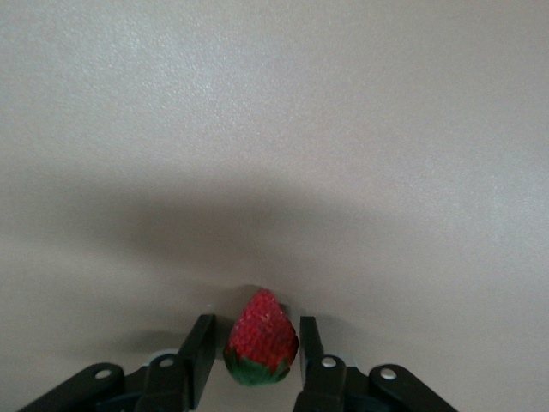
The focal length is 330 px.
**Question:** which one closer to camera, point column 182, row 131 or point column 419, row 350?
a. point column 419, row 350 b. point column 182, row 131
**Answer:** b. point column 182, row 131

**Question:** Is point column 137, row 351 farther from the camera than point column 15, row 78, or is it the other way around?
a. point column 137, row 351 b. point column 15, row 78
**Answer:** a. point column 137, row 351

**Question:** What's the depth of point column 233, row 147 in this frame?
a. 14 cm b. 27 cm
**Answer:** a. 14 cm

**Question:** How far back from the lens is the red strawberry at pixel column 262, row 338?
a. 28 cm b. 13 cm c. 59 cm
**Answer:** b. 13 cm

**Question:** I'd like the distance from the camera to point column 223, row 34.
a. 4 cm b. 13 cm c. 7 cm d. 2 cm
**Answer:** b. 13 cm

